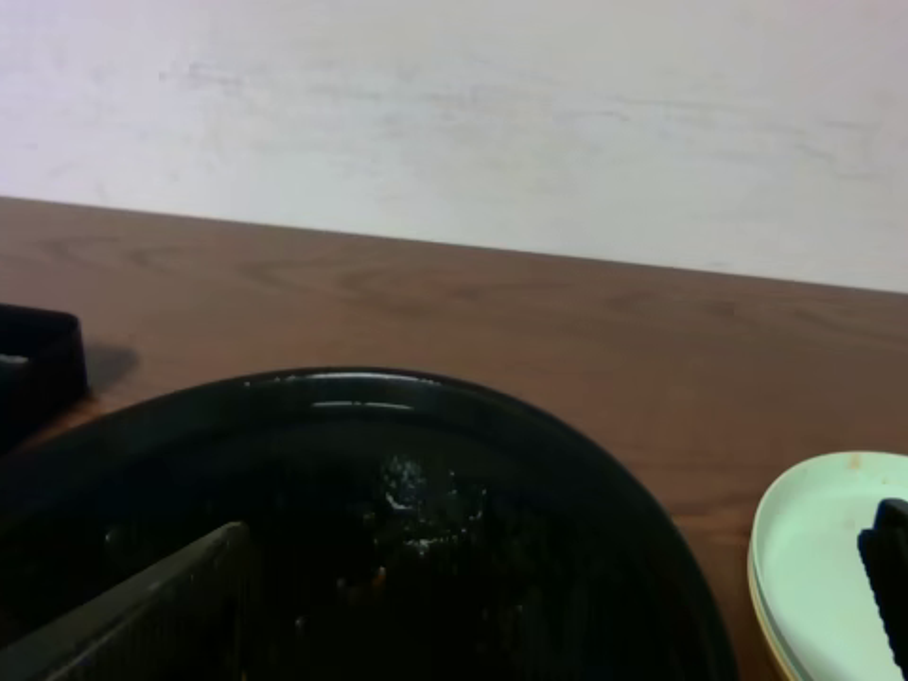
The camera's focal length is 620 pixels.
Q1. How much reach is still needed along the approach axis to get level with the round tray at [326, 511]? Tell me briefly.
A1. 17.5 cm forward.

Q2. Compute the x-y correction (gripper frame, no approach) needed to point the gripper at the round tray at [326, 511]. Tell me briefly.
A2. Move 11.4 cm left and 13.9 cm down.

